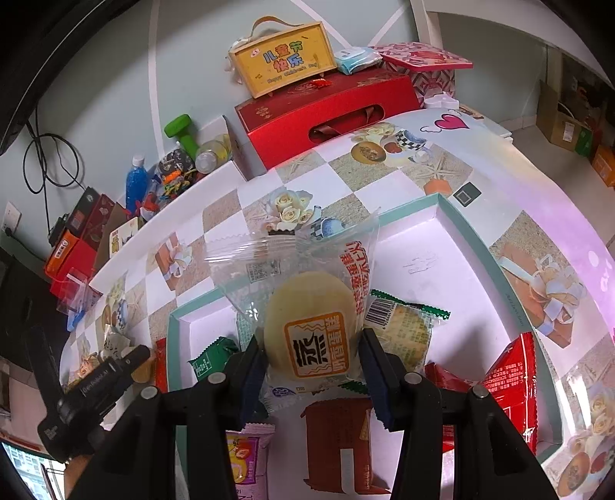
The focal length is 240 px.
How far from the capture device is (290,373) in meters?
0.10

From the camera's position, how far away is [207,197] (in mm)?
330

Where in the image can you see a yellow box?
(284, 57)

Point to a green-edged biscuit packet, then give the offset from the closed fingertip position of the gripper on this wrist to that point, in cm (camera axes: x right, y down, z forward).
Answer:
[407,330], offset (6.1, 0.2, 1.2)

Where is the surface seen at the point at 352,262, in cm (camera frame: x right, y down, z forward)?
(2.2, -0.5, 12.5)

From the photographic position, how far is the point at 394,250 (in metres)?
0.20

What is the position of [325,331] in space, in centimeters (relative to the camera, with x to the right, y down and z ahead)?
(0.6, 2.6, 10.0)

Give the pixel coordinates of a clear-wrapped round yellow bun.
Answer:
(311, 327)

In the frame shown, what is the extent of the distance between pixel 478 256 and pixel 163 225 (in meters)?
0.42

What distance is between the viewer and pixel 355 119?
0.36 meters

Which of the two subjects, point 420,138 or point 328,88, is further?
point 328,88

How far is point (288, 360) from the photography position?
4.02 inches

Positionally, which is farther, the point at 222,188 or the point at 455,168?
the point at 222,188

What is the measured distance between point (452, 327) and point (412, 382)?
0.344 feet

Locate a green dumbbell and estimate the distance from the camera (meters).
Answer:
[182,128], 0.420 meters

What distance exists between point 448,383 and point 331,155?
28.5cm

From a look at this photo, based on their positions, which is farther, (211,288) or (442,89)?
(442,89)

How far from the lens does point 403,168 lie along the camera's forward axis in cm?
23.8

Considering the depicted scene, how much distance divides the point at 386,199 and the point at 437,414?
213mm

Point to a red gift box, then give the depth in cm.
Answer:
(327, 112), 33.9 cm

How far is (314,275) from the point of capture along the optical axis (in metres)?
0.10

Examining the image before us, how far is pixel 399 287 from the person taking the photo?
18.1 cm
